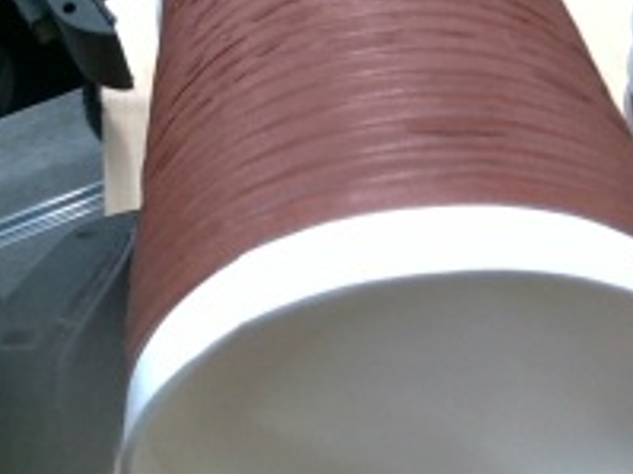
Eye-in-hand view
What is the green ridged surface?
The ridged surface is reddish-brown, not green.
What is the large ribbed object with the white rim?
It looks like a paper cup with a ribbed outer sleeve.
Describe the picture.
A close-up shows a reddish-brown ribbed cup with a white rim and pale interior, with dark and grey items at the left.
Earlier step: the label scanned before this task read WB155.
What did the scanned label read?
WB155
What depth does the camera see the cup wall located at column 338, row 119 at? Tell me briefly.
I'd estimate 6.4 centimeters.
